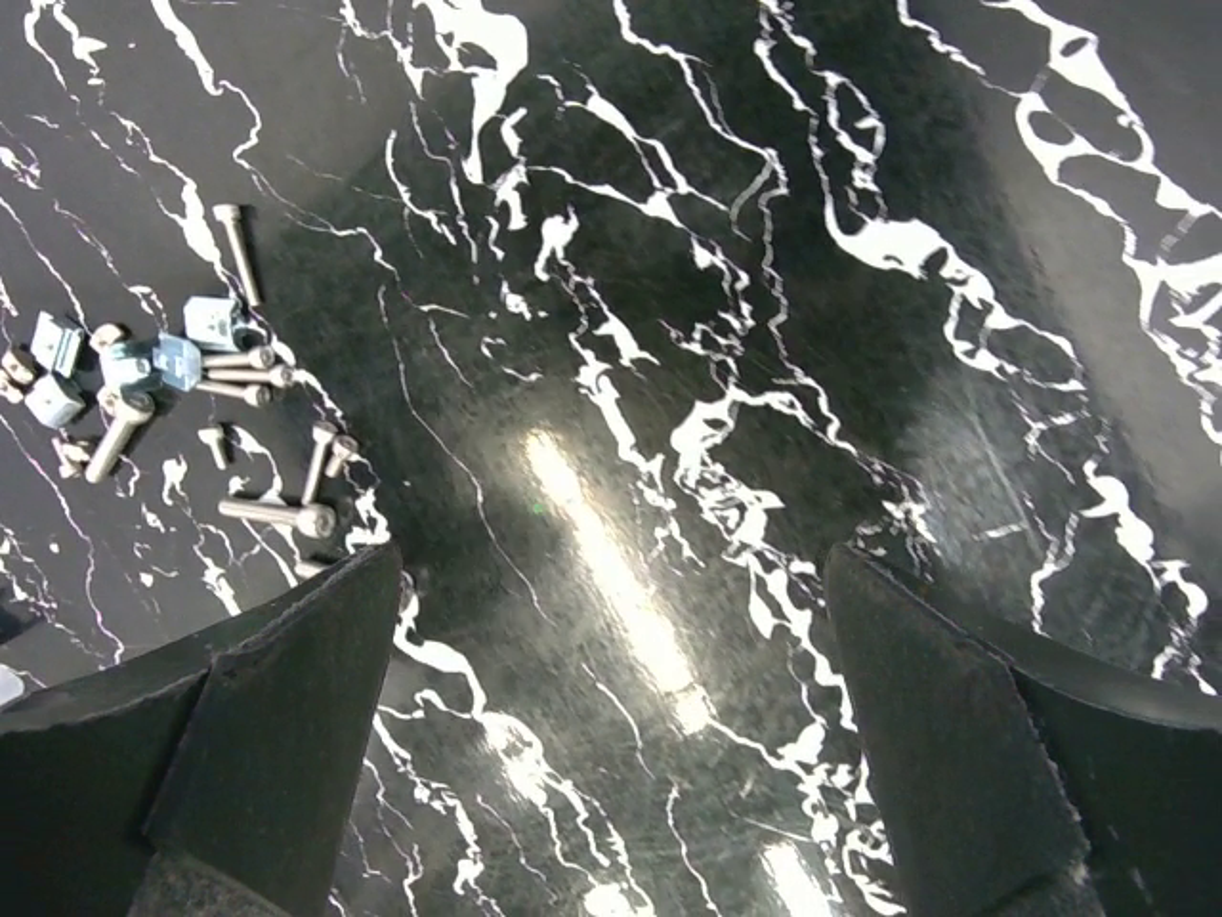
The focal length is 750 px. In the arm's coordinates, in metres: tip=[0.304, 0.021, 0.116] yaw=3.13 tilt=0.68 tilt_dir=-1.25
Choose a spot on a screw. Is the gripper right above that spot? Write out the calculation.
Screw: at (134, 409)
Spot straight below the gripper: (694, 451)
Error right in the picture ≈ -0.215 m
Error up in the picture ≈ 0.010 m
Picture right, in the arm's axes = (cos(yaw), sin(yaw)) = (cos(3.13), sin(3.13)) = (-1.000, 0.012)
Picture up, in the arm's axes = (-sin(yaw), cos(yaw)) = (-0.012, -1.000)
Move = error right · picture right + error up · picture up = -0.215 · (-1.000, 0.012) + 0.010 · (-0.012, -1.000) = (0.215, -0.013) m
Target = tip + move = (0.304, 0.021) + (0.215, -0.013) = (0.519, 0.008) m
Length of the move = √(0.215² + (-0.013)²) = 0.215 m
Lined up (within 0.02 m)? 0.215 ≥ 0.02, so no
